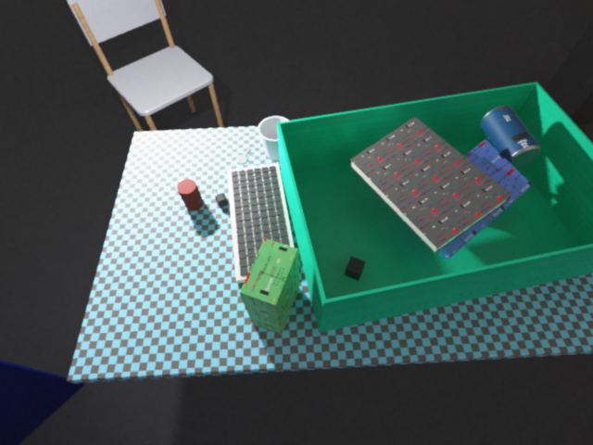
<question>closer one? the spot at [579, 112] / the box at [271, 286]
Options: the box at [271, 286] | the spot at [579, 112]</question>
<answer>the box at [271, 286]</answer>
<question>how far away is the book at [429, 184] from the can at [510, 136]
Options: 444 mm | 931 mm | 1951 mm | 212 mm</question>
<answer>212 mm</answer>
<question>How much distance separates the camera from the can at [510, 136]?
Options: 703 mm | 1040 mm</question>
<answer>703 mm</answer>
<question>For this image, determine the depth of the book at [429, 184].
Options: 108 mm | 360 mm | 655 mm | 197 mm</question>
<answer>655 mm</answer>
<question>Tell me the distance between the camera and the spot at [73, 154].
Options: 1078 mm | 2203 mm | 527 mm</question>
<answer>2203 mm</answer>
